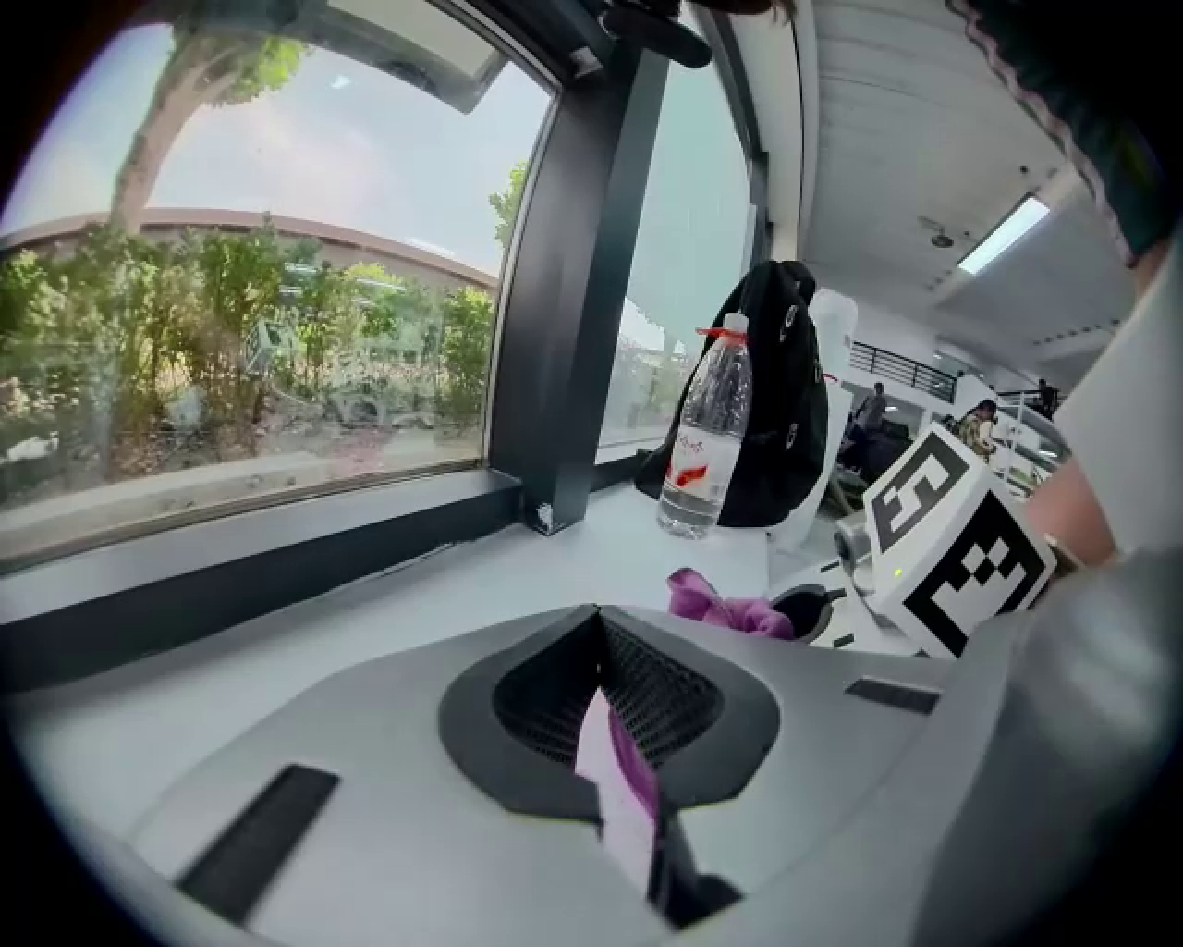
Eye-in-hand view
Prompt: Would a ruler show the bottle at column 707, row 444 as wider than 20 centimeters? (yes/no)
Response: No.

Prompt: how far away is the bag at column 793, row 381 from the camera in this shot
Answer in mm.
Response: It's about 360 millimeters away.

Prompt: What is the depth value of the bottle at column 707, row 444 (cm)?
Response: About 34.2 centimeters from the camera.

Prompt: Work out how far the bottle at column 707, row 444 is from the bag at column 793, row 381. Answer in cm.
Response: Roughly 18.9 centimeters in a straight line.

